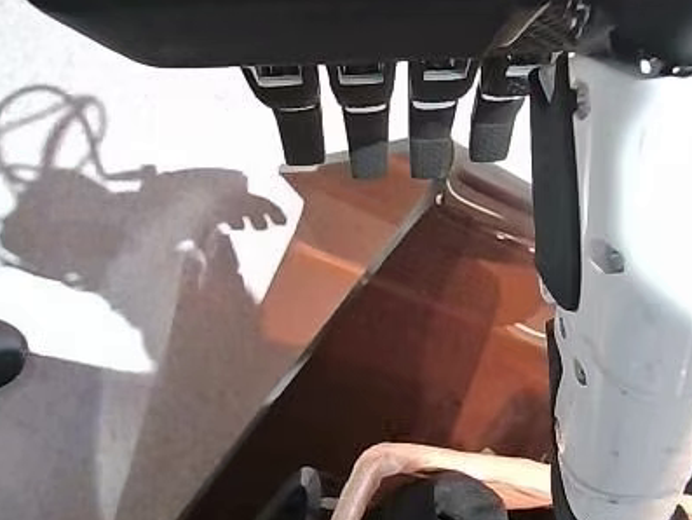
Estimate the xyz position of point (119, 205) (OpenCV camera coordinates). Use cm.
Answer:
(-19.9, -5.0, 51.8)

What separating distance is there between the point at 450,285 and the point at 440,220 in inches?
2.31

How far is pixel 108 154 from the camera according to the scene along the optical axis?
0.515 meters

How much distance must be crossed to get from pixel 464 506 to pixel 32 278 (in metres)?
0.425

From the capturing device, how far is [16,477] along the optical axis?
49.2 centimetres

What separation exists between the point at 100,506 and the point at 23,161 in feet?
0.969

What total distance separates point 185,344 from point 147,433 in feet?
0.261

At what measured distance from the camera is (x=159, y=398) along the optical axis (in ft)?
1.738

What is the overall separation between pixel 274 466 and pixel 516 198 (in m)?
0.240

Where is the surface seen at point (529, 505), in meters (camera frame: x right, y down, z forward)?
(0.078, 0.103, 0.242)

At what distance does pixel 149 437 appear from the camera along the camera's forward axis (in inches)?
20.71

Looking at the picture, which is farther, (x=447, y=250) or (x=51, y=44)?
(x=51, y=44)

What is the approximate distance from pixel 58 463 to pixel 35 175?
0.238 meters

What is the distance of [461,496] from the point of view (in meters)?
0.200

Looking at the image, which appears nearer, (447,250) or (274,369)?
(447,250)

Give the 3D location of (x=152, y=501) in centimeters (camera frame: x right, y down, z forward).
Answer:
(-16.5, 20.6, 52.5)

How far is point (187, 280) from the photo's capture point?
0.541 meters

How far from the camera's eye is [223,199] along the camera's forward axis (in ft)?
1.825

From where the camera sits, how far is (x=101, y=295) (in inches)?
20.19

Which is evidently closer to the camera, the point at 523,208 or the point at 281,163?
the point at 523,208

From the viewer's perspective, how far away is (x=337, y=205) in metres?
0.598
